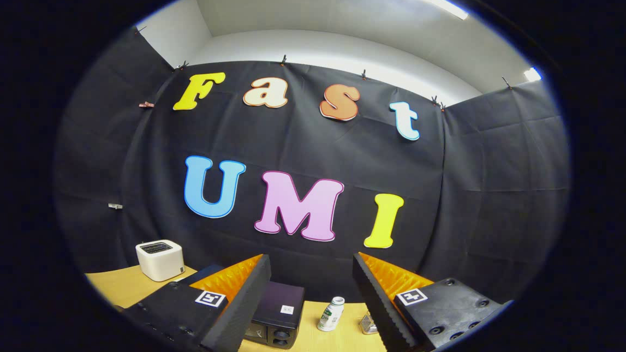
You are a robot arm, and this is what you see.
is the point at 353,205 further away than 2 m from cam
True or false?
false
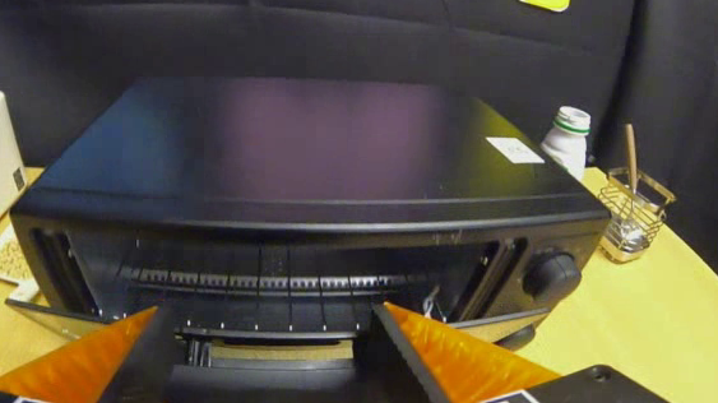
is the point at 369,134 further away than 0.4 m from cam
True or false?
false
